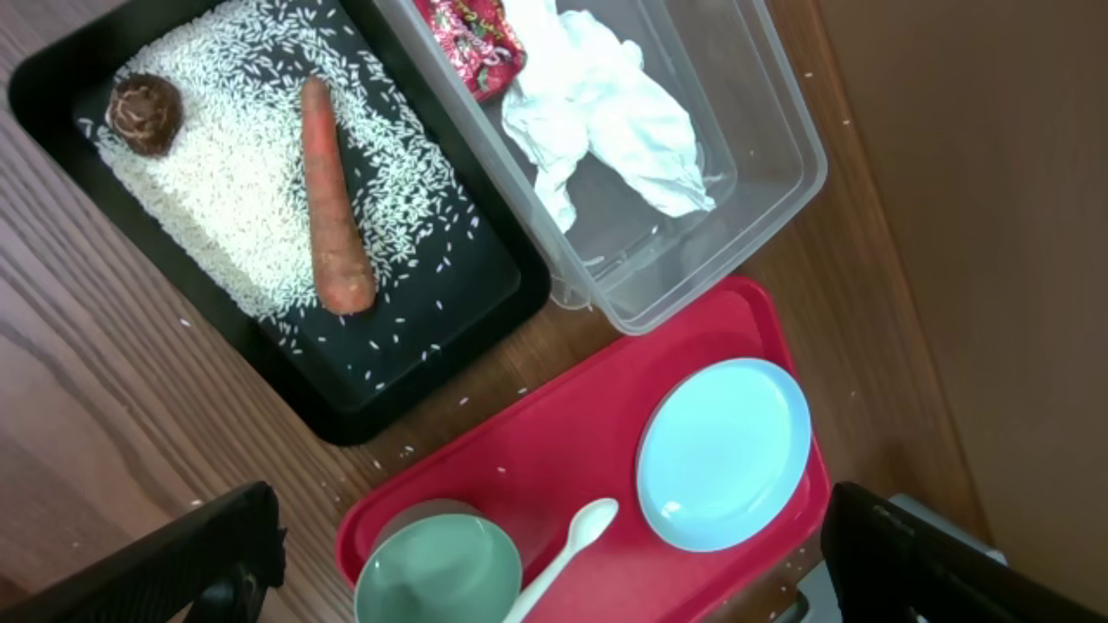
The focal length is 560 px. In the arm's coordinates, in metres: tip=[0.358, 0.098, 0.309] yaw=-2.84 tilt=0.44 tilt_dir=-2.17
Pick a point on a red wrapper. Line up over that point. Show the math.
Red wrapper: pixel (494, 59)
Spot straight below the gripper: (397, 279)
Gap right in the picture ≈ 0.063 m
Gap up in the picture ≈ 0.142 m
Picture right, in the arm's axes = (cos(yaw), sin(yaw)) = (cos(-2.84), sin(-2.84)) = (-0.955, -0.297)
Picture up, in the arm's axes = (-sin(yaw), cos(yaw)) = (0.297, -0.955)
Move = gap right · picture right + gap up · picture up = 0.063 · (-0.955, -0.297) + 0.142 · (0.297, -0.955) = (-0.018, -0.154) m
Target = tip + move = (0.358, 0.098) + (-0.018, -0.154) = (0.340, -0.056) m
Distance to move = √((-0.018)² + (-0.154)²) = 0.155 m
Lined up already (within 0.02 m)? 0.155 ≥ 0.02, so no
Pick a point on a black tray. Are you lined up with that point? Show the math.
Black tray: pixel (494, 291)
Spot straight below the gripper: (397, 279)
Gap right in the picture ≈ 0.070 m
Gap up in the picture ≈ -0.011 m
Picture right, in the arm's axes = (cos(yaw), sin(yaw)) = (cos(-2.84), sin(-2.84)) = (-0.955, -0.297)
Picture up, in the arm's axes = (-sin(yaw), cos(yaw)) = (0.297, -0.955)
Move = gap right · picture right + gap up · picture up = 0.070 · (-0.955, -0.297) + (-0.011) · (0.297, -0.955) = (-0.070, -0.010) m
Target = tip + move = (0.358, 0.098) + (-0.070, -0.010) = (0.288, 0.088) m
Distance to move = √((-0.070)² + (-0.010)²) = 0.071 m
Lined up (within 0.02 m)? 0.071 ≥ 0.02, so no
